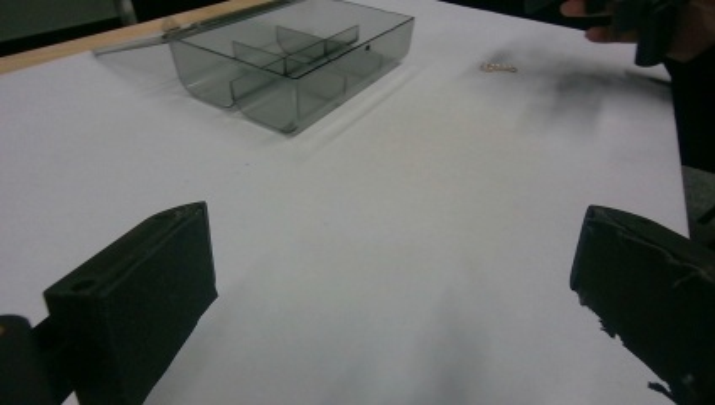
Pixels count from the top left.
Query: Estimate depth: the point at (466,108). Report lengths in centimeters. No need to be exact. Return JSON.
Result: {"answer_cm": 32}
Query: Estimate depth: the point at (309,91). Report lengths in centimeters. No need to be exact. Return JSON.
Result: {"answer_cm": 25}
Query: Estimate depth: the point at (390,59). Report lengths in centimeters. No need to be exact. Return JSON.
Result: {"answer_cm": 35}
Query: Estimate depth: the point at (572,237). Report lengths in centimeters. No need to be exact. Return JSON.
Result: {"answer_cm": 21}
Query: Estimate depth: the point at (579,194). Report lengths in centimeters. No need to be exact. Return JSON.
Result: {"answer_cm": 24}
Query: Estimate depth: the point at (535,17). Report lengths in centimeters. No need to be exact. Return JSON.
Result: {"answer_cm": 55}
